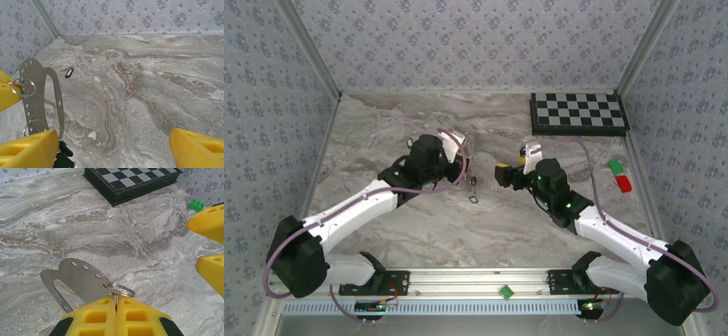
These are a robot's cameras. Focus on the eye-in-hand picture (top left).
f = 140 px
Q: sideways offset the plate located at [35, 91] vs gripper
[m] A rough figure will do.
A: 0.09 meters to the left
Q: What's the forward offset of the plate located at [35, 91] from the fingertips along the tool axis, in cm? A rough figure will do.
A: About 7 centimeters
